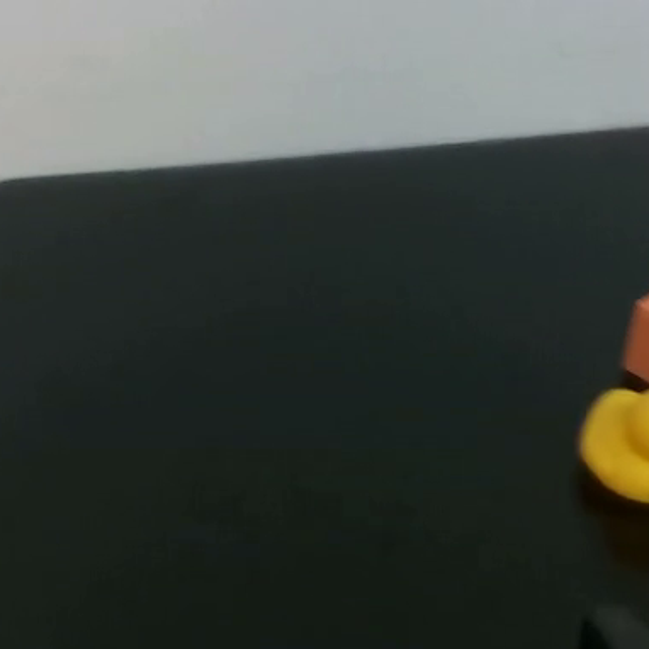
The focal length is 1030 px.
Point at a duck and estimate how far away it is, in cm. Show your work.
Location: (643, 440)
Edge pixels: (644, 391), (644, 502)
Apparent size = 502 − 391 = 111 px
Actual size ≈ 4.6 cm
Depth = focal length × actual size ÷ apparent size = 1030 × 4.6 ÷ 111 = 42.7 cm
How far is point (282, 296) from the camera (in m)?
0.55
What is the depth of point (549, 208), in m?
0.61
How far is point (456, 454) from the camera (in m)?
0.45
